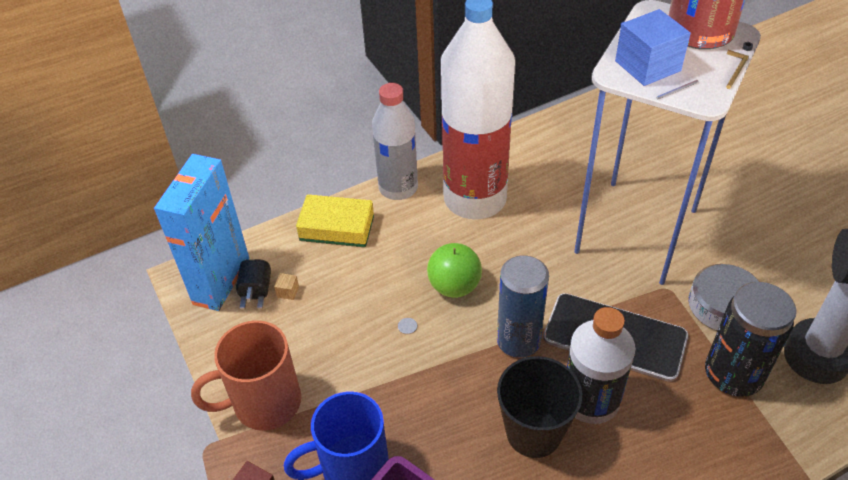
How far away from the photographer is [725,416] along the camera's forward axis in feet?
3.120

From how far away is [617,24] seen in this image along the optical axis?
7.406ft

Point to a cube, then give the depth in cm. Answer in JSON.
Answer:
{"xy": [286, 286], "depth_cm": 106.4}

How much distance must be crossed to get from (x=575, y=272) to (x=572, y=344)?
8.49 inches

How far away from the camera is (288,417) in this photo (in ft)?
3.148

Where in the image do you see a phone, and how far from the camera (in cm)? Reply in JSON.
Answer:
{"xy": [646, 332], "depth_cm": 101.8}

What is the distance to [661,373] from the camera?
98.0 cm

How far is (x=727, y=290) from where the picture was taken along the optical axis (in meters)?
1.022

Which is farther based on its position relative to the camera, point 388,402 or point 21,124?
point 21,124

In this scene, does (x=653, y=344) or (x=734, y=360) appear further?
(x=653, y=344)

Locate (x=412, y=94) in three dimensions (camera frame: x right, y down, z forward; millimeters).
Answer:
(-31, -389, 2273)

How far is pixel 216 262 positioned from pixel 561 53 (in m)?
1.436

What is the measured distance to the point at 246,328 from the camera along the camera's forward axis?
934 millimetres

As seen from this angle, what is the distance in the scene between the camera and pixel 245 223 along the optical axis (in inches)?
81.86

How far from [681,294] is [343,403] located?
17.85 inches

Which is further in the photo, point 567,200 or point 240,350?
point 567,200

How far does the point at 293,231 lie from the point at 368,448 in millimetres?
402

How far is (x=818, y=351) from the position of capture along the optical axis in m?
0.956

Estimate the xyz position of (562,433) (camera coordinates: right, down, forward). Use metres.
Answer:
(0.144, 0.201, 0.881)
